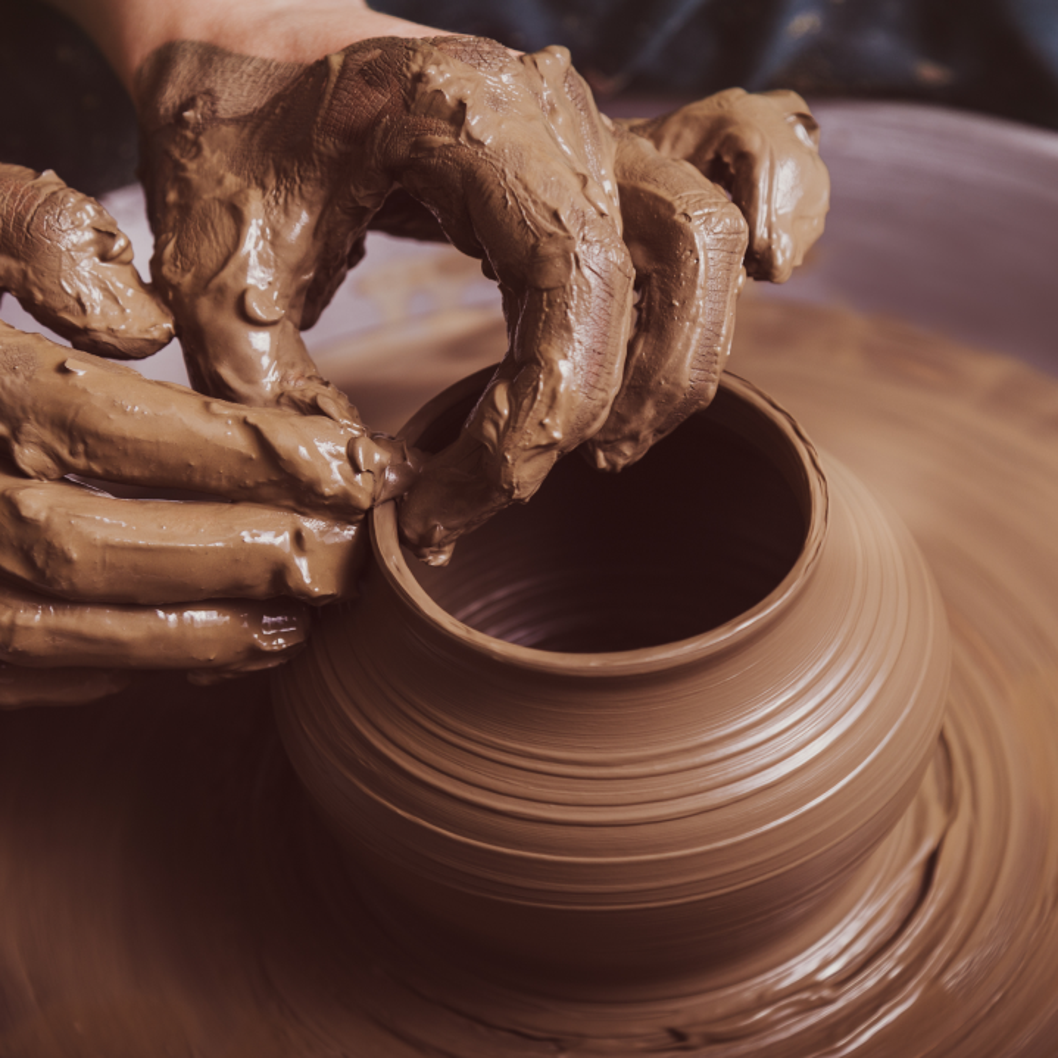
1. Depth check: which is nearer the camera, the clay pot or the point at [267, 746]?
clay pot
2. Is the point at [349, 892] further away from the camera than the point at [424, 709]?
Yes
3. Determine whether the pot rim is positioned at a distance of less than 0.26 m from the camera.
No
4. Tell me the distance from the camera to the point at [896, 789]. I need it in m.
0.385
